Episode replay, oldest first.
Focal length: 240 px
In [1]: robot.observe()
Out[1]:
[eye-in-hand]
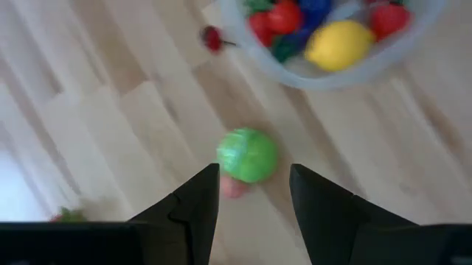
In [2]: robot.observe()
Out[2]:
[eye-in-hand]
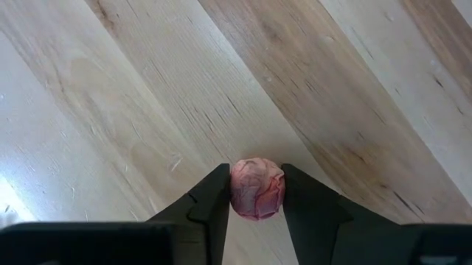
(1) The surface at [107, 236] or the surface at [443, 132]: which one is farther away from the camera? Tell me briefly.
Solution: Probably the surface at [443, 132].
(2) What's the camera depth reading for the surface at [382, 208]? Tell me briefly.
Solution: 108 millimetres or so.
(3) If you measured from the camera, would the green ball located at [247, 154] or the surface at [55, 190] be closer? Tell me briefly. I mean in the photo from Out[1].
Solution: The green ball located at [247, 154] sits closer.
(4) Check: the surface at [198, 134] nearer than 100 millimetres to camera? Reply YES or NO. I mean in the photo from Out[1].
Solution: NO
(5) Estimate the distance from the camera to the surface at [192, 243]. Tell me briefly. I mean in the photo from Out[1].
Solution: It's roughly 61 millimetres from the lens.
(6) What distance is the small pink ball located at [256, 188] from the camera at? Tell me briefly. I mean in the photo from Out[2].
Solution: Estimated at 91 millimetres.
